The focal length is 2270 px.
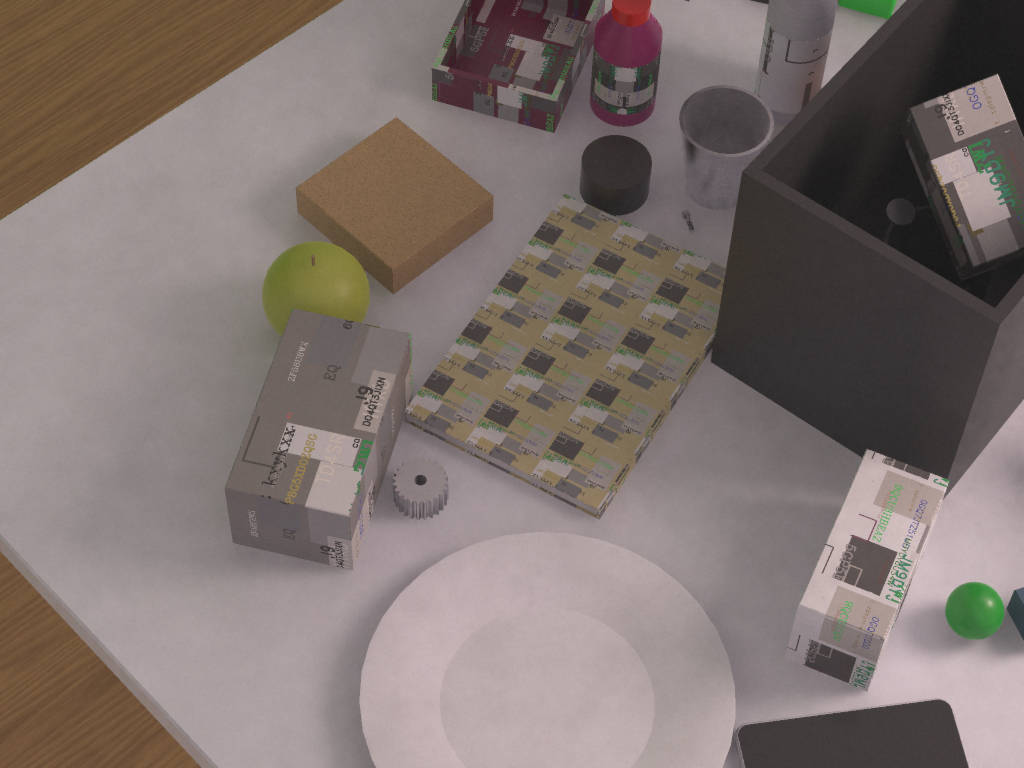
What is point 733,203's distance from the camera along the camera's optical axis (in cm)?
177.0

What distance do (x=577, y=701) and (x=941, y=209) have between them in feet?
1.391

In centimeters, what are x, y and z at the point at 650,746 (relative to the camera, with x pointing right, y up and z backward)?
(9.2, -24.1, -150.6)

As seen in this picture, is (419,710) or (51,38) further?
(51,38)

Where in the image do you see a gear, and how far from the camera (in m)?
[420,488], 1.596 m

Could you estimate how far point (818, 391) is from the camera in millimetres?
1625

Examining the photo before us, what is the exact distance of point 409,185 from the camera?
5.709 feet

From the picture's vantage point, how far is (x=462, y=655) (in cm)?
154.2

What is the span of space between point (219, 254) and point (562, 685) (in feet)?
1.471

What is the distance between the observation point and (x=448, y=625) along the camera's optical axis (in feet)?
5.084

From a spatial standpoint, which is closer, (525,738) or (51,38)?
(525,738)

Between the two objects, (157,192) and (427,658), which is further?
(157,192)

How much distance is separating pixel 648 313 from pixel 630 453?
4.97 inches

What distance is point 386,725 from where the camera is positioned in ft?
4.922

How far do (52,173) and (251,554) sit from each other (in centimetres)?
109.3

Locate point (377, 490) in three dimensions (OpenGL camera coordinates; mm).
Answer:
(-95, -76, -1609)

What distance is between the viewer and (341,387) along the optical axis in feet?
5.187

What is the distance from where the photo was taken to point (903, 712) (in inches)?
59.87
